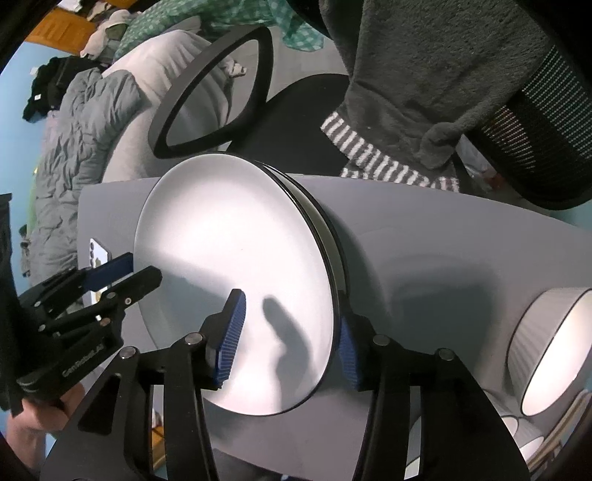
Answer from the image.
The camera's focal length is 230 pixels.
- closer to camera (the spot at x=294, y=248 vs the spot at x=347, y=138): The spot at x=294, y=248
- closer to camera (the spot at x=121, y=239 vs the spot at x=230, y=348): The spot at x=230, y=348
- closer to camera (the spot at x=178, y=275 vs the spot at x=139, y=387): The spot at x=139, y=387
